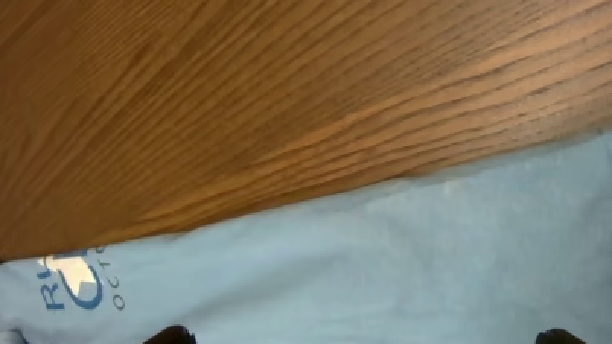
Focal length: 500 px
distance camera to pixel [343, 236]: 31.7 cm
proximity winner pixel [311, 146] vs pixel [140, 0]: pixel [311, 146]
depth of pixel [341, 133]: 31.0 cm
pixel [309, 5] z-depth: 31.1 cm
pixel [140, 0] ↔ pixel [404, 264] distance: 28.2 cm
